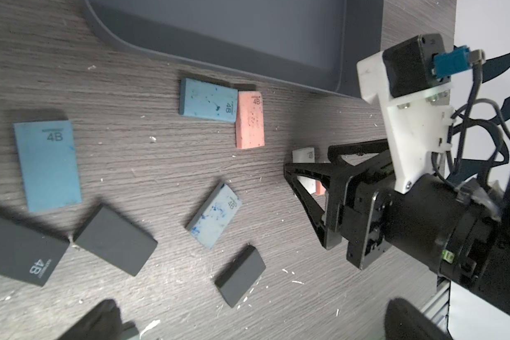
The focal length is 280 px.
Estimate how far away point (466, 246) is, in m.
0.16
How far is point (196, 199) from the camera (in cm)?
21.4
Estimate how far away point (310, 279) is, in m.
0.31
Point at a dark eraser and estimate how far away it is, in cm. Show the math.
Pixel: (241, 279)
Edges: (222, 296), (259, 255)
Size in pixels = sqrt((259 - 222)^2 + (296 - 255)^2) = 55 px
Actual size ≈ 4.5 cm
Depth = focal length * actual size / size in pixels = 280 * 4.5 / 55 = 22.9 cm
